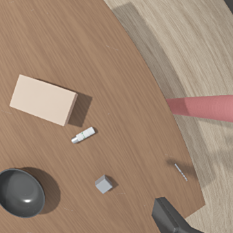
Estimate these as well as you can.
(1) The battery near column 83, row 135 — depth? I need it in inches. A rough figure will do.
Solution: 14 in
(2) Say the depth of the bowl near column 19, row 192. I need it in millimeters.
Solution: 350 mm
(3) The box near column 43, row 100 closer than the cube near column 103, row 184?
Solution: yes
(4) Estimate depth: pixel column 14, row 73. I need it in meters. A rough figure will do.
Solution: 0.34 m
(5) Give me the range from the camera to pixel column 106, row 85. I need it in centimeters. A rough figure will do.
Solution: 37 cm
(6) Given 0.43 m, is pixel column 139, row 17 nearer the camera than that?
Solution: no
